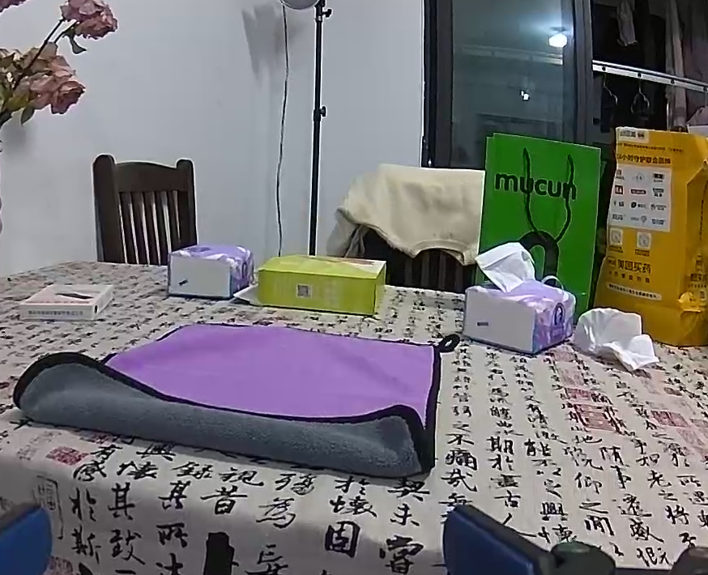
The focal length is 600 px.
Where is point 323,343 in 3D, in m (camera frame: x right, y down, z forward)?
(-0.031, 0.058, 0.623)

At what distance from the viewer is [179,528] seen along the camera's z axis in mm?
302

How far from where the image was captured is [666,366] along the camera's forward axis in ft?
2.211

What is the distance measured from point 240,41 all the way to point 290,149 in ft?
1.421

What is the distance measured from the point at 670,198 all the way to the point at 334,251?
1.132 meters

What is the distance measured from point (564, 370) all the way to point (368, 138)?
1.776 meters

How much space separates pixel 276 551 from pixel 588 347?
52.8 cm

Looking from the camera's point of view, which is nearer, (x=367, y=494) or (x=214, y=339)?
(x=367, y=494)

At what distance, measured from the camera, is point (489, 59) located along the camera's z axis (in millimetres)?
2328

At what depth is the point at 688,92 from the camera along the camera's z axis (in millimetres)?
2916

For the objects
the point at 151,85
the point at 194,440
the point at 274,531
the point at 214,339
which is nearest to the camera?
the point at 274,531

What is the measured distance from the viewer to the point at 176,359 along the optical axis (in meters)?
0.528

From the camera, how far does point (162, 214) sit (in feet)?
4.898

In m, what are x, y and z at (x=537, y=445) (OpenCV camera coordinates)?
(0.138, 0.111, 0.418)

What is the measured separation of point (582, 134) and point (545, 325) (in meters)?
1.844

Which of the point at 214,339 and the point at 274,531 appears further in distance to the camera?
the point at 214,339

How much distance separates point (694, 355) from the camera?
2.482 feet

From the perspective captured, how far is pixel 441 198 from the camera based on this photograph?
1.741 metres

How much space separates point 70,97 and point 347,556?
71.2 cm

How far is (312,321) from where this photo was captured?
0.758 m

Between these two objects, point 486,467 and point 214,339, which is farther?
point 214,339

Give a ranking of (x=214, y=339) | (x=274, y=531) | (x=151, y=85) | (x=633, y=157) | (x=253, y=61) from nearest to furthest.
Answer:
1. (x=274, y=531)
2. (x=214, y=339)
3. (x=633, y=157)
4. (x=151, y=85)
5. (x=253, y=61)

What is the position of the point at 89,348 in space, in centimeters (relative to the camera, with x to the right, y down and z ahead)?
(-26.4, 5.8, 56.2)
